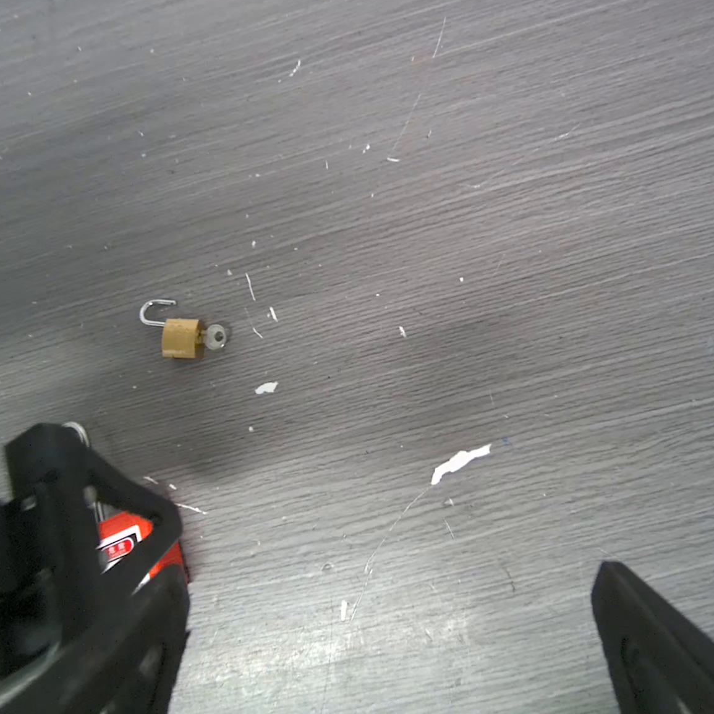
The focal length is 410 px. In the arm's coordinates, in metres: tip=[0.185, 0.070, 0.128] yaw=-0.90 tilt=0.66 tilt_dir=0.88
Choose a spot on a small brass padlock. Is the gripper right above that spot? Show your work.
Small brass padlock: pixel (184, 334)
Going straight down, the gripper lands at: (429, 494)
Offset right in the picture ≈ -0.134 m
Offset up in the picture ≈ 0.082 m
Picture right, in the arm's axes = (cos(yaw), sin(yaw)) = (cos(-0.90), sin(-0.90)) = (0.622, -0.783)
Picture up, in the arm's axes = (-sin(yaw), cos(yaw)) = (0.783, 0.622)
Move = offset right * picture right + offset up * picture up = -0.134 * (0.622, -0.783) + 0.082 * (0.783, 0.622) = (-0.019, 0.156) m
New position = tip + move = (0.185, 0.070) + (-0.019, 0.156) = (0.166, 0.226) m
Length of the move = sqrt((-0.019)^2 + 0.156^2) = 0.157 m
Lined up (within 0.02 m)? 0.157 >= 0.02, so no
